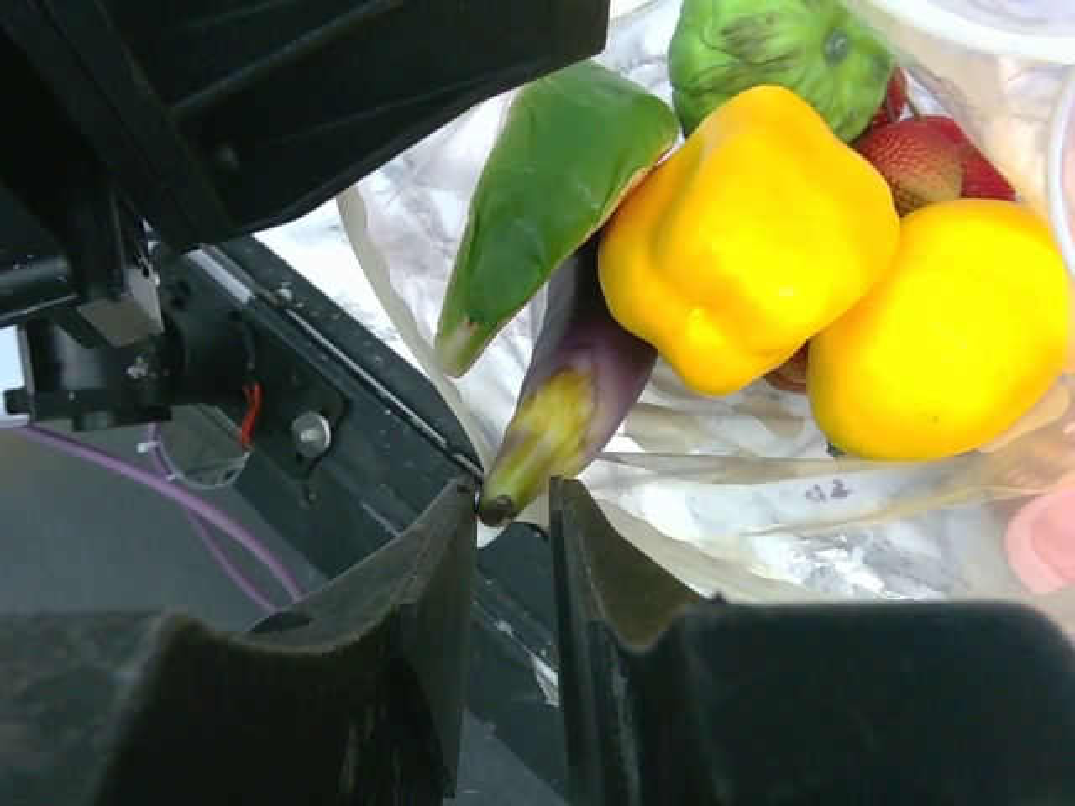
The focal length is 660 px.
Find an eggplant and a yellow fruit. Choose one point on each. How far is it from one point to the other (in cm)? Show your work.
Eggplant: pixel (563, 395), depth ≈ 15.8 cm
Yellow fruit: pixel (949, 336), depth ≈ 17.2 cm
Offset in the image plane ≈ 10.4 cm
Depth offset = 17.2 - 15.8 = 1.4 cm
Straight-line distance = √(offset in the image plane² + depth offset²) = √(10.4² + 1.4²) = 10.5 cm
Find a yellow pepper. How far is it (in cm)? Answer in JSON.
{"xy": [748, 235], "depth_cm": 14.4}
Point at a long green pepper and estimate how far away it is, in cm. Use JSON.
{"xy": [538, 187], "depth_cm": 15.4}
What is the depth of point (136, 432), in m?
0.495
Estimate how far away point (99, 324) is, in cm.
8.5
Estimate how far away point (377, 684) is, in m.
0.067
